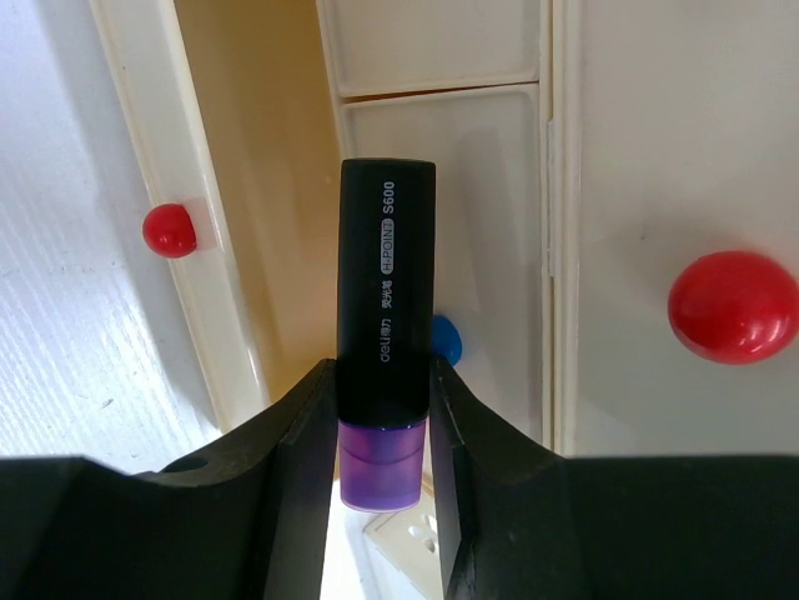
Reading the photo right to left like a line of Arabic text, do you come to the red knob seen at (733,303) before or after the photo's centre?
Options: before | after
=> before
In a vertically flipped version of this photo, is the red knob on the right or left?
Options: left | right
=> right
